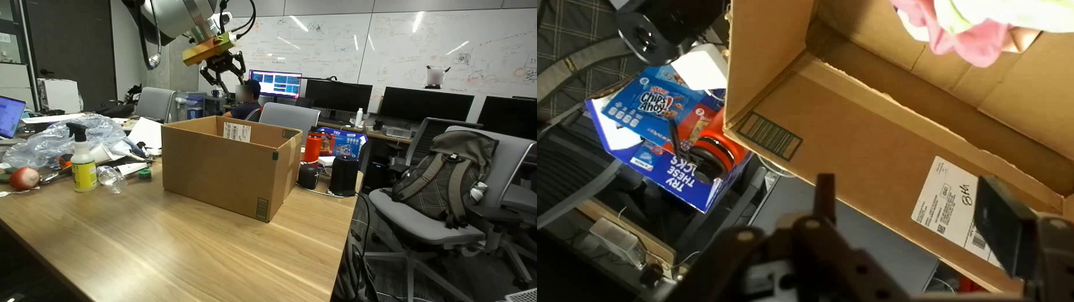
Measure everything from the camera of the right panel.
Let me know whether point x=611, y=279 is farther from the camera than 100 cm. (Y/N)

Y

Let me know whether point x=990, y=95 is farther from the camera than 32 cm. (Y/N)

Y

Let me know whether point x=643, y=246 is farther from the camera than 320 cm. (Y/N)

N

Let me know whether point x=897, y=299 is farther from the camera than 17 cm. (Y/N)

N

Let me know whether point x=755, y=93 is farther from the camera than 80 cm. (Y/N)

N

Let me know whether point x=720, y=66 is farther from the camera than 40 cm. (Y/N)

Y

